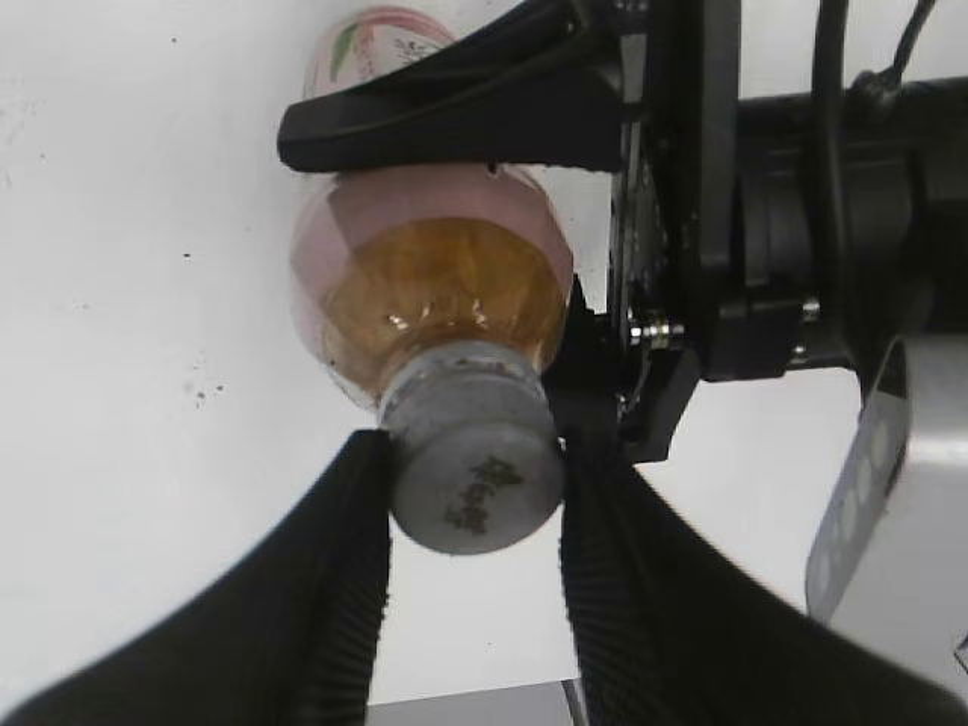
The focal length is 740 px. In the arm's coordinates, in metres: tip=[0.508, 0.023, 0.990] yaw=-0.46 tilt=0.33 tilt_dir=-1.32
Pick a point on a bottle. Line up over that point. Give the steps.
Bottle: at (431, 271)
Where the gripper would land: (480, 490)
Error right in the picture ≈ 0.000 m
Error up in the picture ≈ 0.019 m
Picture right, in the arm's axes = (cos(yaw), sin(yaw)) = (cos(-0.46), sin(-0.46)) = (0.896, -0.444)
Picture up, in the arm's axes = (-sin(yaw), cos(yaw)) = (0.444, 0.896)
Move = error right · picture right + error up · picture up = 0.000 · (0.896, -0.444) + 0.019 · (0.444, 0.896) = (0.008, 0.017) m
Goal = tip + move = (0.508, 0.023) + (0.008, 0.017) = (0.516, 0.040) m
Length of the move = √(0.008² + 0.017²) = 0.019 m
Lined up to begin with (within 0.02 m)? 0.019 < 0.02, so yes
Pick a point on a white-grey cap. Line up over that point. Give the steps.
White-grey cap: at (465, 415)
Where the gripper would land: (480, 490)
Error right in the picture ≈ -0.002 m
Error up in the picture ≈ 0.018 m
Picture right, in the arm's axes = (cos(yaw), sin(yaw)) = (cos(-0.46), sin(-0.46)) = (0.896, -0.444)
Picture up, in the arm's axes = (-sin(yaw), cos(yaw)) = (0.444, 0.896)
Move = error right · picture right + error up · picture up = -0.002 · (0.896, -0.444) + 0.018 · (0.444, 0.896) = (0.006, 0.017) m
Goal = tip + move = (0.508, 0.023) + (0.006, 0.017) = (0.514, 0.040) m
Length of the move = √(0.006² + 0.017²) = 0.018 m
Lined up to begin with (within 0.02 m)? 0.018 < 0.02, so yes
